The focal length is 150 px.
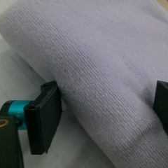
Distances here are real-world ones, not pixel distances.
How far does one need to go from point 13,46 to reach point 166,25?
0.557 ft

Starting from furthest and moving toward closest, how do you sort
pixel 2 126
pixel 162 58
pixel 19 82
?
pixel 162 58 > pixel 19 82 > pixel 2 126

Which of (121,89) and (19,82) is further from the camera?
(19,82)

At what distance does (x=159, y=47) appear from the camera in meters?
0.148

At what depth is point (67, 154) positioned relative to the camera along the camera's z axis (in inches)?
3.81

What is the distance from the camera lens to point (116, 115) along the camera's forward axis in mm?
76

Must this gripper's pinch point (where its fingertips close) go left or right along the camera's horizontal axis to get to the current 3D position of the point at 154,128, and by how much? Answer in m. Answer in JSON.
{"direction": "right", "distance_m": 0.021}

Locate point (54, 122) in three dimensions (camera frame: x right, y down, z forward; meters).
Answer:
(-0.015, 0.020, 0.080)

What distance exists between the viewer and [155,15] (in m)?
0.174

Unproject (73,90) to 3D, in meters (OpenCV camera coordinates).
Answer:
(-0.006, 0.004, 0.081)

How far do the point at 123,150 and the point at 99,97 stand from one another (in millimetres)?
28

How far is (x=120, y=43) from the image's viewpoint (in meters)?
0.113

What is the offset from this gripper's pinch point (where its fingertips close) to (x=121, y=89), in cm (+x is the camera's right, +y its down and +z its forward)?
(0.4, -0.5, -3.2)

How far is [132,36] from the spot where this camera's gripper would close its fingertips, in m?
0.058

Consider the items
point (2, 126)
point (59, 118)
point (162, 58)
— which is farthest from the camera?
point (162, 58)

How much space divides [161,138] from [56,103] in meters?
0.058

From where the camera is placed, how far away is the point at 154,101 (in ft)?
0.295

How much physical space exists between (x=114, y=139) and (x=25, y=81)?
0.075 meters

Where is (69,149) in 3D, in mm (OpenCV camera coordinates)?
(-9, 42, 99)

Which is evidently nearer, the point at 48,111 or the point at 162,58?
the point at 48,111

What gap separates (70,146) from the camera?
0.327 feet

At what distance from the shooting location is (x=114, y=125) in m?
0.075

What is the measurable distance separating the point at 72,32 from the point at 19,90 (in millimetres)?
56

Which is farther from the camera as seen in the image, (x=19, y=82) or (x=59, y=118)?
(x=19, y=82)

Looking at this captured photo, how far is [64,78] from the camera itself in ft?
0.270

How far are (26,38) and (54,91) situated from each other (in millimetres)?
33

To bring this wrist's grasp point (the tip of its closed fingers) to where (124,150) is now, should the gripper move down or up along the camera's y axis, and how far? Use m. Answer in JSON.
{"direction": "down", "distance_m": 0.025}
